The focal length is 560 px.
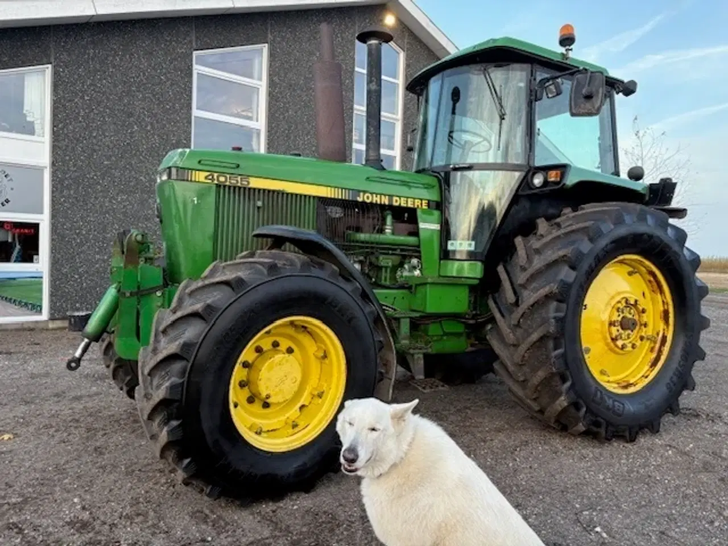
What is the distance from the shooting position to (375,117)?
4.06m

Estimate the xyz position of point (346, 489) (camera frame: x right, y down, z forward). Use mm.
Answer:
(-92, 1145, 2949)

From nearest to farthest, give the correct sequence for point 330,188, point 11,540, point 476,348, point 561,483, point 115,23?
point 11,540
point 561,483
point 330,188
point 476,348
point 115,23

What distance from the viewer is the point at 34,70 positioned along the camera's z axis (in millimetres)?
7609

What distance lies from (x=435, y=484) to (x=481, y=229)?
248cm

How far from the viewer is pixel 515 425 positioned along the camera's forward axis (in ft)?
13.3

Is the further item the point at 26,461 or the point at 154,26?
the point at 154,26

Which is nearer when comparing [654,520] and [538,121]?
[654,520]

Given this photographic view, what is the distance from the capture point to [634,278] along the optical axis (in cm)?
427

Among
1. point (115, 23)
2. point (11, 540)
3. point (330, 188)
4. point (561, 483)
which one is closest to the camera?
point (11, 540)

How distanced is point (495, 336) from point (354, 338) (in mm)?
1255

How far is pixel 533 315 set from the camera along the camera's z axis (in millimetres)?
3600

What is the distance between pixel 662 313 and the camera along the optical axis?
14.1ft

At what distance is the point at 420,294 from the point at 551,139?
1598 millimetres

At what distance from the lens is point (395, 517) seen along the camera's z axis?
1.99 metres

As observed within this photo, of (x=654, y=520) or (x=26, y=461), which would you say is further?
(x=26, y=461)

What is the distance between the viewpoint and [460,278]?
4156 mm

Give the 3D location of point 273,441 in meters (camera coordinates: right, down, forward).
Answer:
(-0.47, 0.87, 2.90)

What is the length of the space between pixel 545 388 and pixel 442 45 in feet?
31.7

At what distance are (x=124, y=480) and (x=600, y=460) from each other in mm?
2793

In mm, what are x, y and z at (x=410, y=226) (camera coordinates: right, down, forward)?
(348, -348, 4199)

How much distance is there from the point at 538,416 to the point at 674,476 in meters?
0.84

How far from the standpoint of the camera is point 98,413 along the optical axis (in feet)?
13.7
